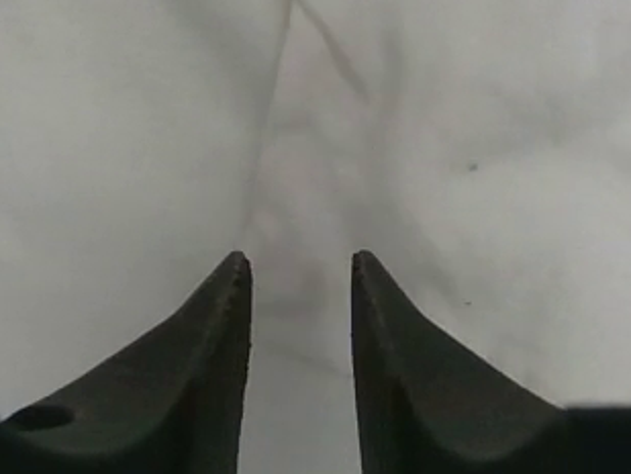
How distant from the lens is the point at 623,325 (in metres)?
0.184

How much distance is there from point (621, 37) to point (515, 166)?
35 millimetres

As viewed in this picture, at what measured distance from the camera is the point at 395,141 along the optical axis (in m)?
0.175

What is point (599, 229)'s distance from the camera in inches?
7.00

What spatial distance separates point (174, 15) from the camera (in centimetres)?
17.1

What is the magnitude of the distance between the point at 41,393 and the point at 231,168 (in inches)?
2.97

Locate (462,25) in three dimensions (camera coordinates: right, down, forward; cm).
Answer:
(3.1, -4.5, 16.7)

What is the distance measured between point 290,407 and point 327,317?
0.025 metres

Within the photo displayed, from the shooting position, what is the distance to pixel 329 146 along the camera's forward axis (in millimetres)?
177

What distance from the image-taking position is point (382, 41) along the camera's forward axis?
0.169 meters

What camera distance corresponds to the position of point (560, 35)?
0.545 ft

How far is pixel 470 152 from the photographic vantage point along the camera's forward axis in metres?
0.175

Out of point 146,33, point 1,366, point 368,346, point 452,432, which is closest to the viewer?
point 452,432

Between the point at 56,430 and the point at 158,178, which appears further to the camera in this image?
the point at 158,178

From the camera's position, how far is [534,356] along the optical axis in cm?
18.8

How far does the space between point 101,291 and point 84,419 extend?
0.121 metres

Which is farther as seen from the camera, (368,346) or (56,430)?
(368,346)

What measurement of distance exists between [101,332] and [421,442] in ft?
0.462

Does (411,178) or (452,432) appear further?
(411,178)

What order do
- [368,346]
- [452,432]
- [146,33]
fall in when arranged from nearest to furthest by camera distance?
1. [452,432]
2. [368,346]
3. [146,33]

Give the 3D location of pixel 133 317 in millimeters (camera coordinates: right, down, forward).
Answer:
(-43, 19, 193)

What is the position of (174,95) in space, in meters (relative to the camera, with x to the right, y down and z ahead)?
(-0.031, -0.032, 0.176)
